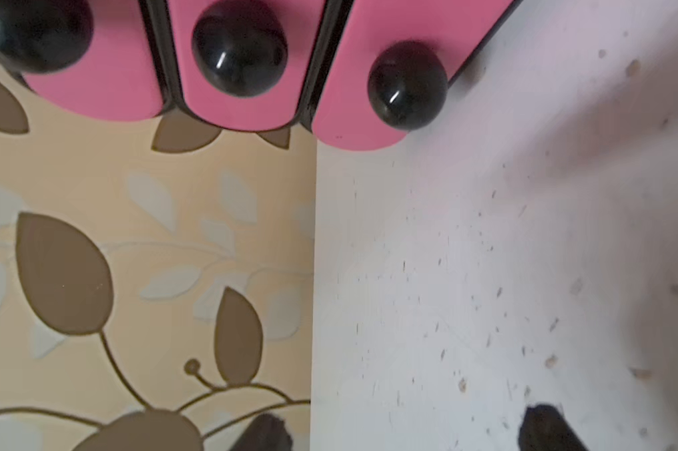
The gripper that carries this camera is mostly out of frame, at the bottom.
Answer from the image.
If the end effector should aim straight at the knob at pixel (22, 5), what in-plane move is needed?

Left 10 cm, up 7 cm

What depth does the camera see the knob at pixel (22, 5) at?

Around 12 cm

